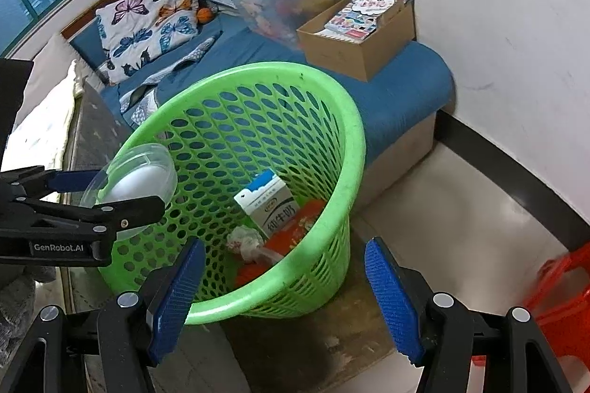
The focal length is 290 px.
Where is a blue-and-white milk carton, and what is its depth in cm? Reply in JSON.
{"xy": [265, 202], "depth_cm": 36.5}
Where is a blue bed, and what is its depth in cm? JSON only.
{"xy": [401, 89], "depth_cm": 62.8}
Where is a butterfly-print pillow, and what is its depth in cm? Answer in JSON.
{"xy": [140, 33], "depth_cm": 127.5}
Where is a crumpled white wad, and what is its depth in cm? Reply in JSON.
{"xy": [245, 240], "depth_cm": 40.6}
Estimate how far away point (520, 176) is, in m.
0.616
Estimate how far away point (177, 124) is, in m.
0.337
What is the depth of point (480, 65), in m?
0.566
